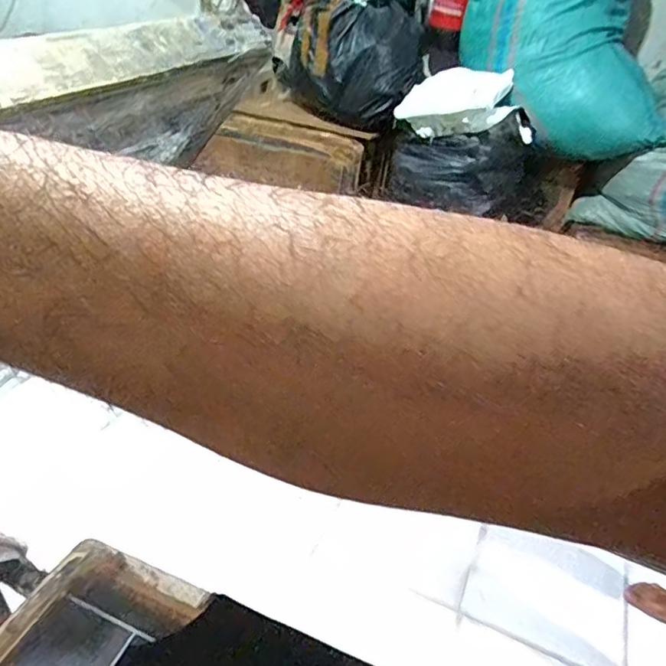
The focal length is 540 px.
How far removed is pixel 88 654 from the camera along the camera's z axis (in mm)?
540

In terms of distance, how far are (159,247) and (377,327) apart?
4.7cm

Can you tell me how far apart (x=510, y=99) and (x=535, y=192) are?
320 mm

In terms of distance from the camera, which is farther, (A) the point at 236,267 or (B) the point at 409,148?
(B) the point at 409,148

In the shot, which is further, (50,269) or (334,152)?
(334,152)

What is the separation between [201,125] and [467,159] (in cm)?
139.4

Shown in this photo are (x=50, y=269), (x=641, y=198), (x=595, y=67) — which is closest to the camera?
(x=50, y=269)

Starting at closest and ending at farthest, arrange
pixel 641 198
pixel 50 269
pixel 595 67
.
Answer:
1. pixel 50 269
2. pixel 595 67
3. pixel 641 198

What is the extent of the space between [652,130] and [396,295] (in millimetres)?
2012

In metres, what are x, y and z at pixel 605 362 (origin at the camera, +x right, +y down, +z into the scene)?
(0.057, 0.006, 0.113)

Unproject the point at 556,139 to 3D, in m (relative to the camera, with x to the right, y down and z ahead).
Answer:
(0.737, -0.636, 1.778)

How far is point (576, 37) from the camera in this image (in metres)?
1.765

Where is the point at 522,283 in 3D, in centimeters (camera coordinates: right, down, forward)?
(4.1, -1.1, 11.6)

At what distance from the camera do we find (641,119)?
5.689 feet

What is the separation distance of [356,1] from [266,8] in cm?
48.3

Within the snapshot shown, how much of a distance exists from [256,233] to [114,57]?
204mm

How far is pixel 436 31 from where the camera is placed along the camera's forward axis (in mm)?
2061

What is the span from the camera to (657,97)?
1716mm

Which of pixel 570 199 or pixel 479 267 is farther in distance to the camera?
pixel 570 199

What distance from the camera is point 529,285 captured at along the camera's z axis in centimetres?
11.6

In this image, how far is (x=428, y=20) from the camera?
2061 millimetres

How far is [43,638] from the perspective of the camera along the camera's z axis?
549mm

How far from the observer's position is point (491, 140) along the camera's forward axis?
5.488 feet
